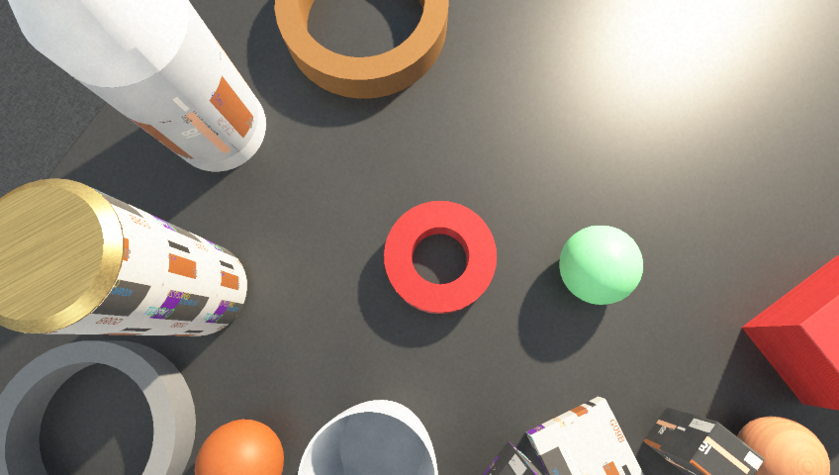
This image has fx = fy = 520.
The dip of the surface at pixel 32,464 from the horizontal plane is 90 degrees.
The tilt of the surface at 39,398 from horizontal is 90 degrees.
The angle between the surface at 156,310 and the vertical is 0 degrees.
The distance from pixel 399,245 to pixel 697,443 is 17.3 centimeters.
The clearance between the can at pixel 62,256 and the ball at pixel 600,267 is 17.6 centimeters.
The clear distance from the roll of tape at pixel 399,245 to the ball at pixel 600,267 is 3.4 centimeters.
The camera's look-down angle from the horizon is 79 degrees.
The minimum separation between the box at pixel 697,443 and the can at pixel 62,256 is 23.5 centimeters.
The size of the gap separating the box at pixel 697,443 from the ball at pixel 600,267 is 6.4 centimeters.
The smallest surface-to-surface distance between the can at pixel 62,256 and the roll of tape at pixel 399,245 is 8.1 centimeters.
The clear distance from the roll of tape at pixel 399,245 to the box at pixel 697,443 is 11.8 centimeters.
